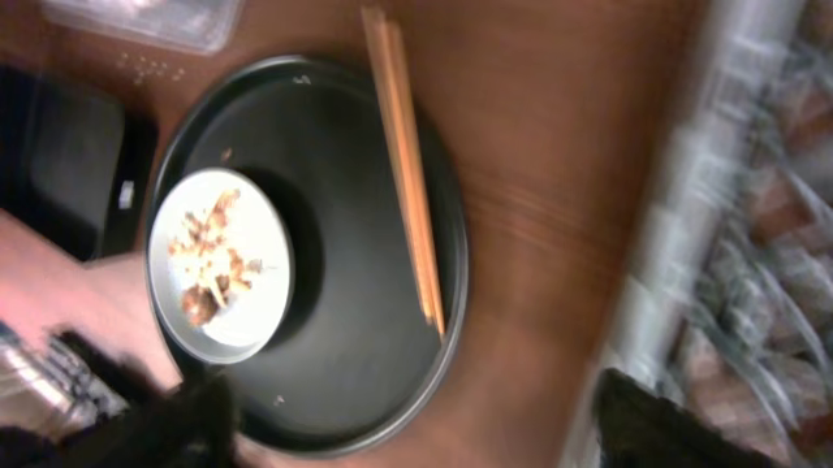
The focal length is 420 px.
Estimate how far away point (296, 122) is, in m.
0.39
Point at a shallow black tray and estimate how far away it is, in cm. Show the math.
Pixel: (342, 377)
Edges: (239, 72), (406, 423)
Size in the image = sqrt((406 - 239)^2 + (423 - 72)^2) = 389 px
True size ≈ 35.4 cm
Distance = focal length * true size / size in the image = 420 * 35.4 / 389 = 38.2 cm
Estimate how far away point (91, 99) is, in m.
0.52
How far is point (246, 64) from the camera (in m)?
0.42
